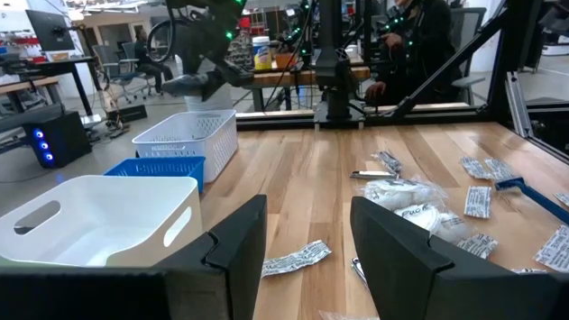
What distance is the surface at (x=525, y=227) from the camera at?
A) 0.317 meters
B) 0.188 meters
=> A)
Say whether the surface at (x=120, y=31) sits closer to the lens than the surface at (x=372, y=117) does.
A) No
B) Yes
=> A)
Is the surface at (x=49, y=58) less than 5 meters out from the lens?
A) No
B) Yes
=> B)
Say which is nearer to the lens: the surface at (x=98, y=247) or the surface at (x=205, y=178).
A) the surface at (x=98, y=247)
B) the surface at (x=205, y=178)
=> A)
Compute the depth of the surface at (x=72, y=209) in camera coordinates.
A) 0.741 meters
B) 0.390 meters
=> B)
